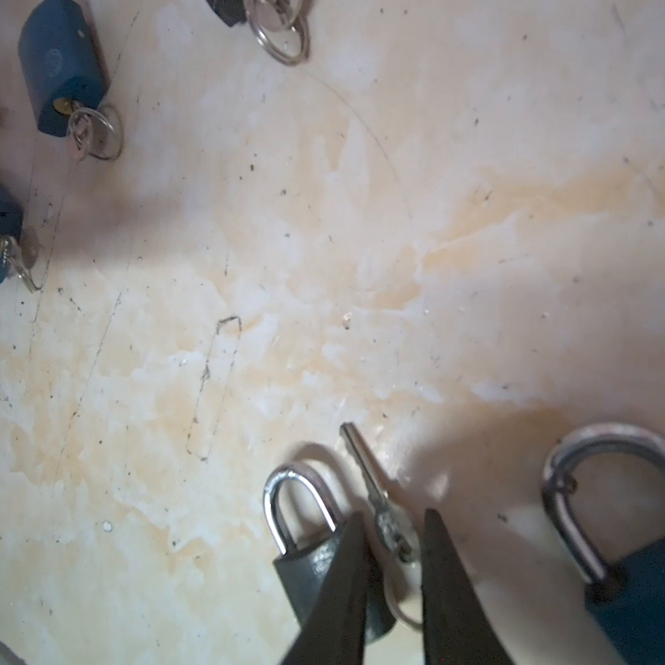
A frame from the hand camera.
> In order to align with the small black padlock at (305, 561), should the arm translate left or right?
left
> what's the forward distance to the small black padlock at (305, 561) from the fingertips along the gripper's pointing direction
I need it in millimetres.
6 millimetres
